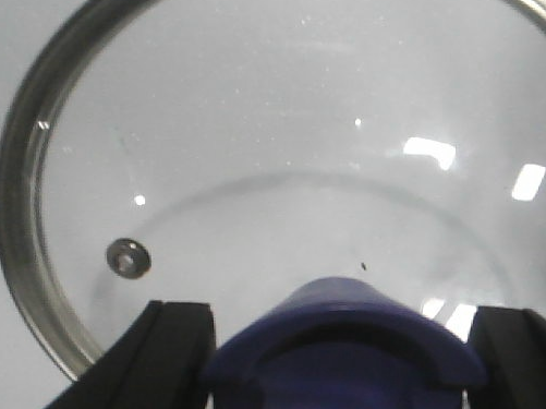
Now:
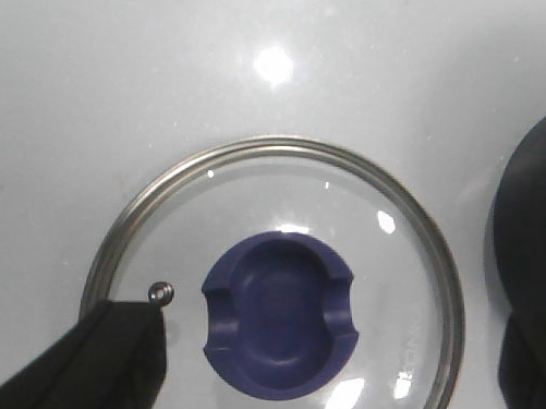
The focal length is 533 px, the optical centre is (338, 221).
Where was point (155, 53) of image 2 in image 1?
out of view
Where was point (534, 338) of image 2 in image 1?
on the gripper
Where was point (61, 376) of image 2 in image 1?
on the gripper
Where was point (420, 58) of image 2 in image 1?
out of view
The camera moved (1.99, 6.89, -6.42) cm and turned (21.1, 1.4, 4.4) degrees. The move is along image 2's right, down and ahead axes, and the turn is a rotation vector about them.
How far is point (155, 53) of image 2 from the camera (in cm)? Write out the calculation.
In image 1: out of view, so can't triangulate
Estimated depth ≈ 27.3 cm
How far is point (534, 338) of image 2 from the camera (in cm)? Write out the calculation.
In image 1: it moves with the camera, so can't triangulate
Estimated depth ≈ 9.8 cm
